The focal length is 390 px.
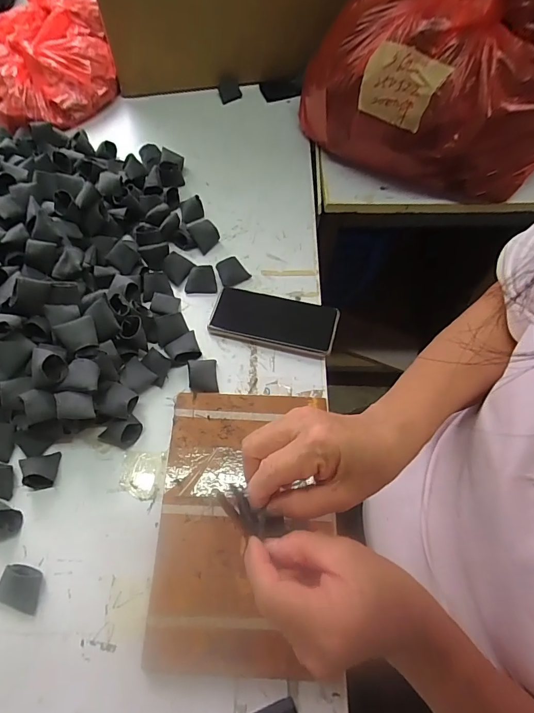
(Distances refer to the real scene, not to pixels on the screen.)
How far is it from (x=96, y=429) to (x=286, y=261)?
13.89 inches

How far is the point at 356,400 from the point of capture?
4.168 ft

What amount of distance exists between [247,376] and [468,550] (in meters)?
0.289

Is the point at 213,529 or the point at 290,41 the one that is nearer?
the point at 213,529

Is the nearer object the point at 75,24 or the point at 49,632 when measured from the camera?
the point at 49,632

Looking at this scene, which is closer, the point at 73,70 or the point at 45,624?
the point at 45,624

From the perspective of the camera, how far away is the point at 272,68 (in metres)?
1.233

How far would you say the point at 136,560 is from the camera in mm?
375

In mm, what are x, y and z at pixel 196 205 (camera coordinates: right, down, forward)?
(-113, -228, 613)

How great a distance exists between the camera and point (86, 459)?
1.395ft

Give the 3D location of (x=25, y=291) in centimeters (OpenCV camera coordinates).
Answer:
(-27.3, -7.1, 42.5)

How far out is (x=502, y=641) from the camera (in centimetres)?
25.7

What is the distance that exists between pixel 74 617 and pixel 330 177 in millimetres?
689

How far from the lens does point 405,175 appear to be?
61.6cm

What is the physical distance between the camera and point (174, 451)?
0.423 m

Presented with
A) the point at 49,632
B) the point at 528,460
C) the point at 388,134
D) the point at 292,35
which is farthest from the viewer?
the point at 292,35

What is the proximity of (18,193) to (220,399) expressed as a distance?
0.398 m

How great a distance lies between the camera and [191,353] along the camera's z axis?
1.597 feet

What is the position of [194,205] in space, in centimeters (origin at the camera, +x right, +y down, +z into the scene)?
(-11.6, -22.8, 61.2)

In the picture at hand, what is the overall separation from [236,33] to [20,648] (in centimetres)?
134.9

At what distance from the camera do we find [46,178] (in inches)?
22.10

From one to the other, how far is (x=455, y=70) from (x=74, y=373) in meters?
0.584

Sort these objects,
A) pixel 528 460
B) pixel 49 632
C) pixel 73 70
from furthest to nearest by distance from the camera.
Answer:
pixel 73 70, pixel 49 632, pixel 528 460
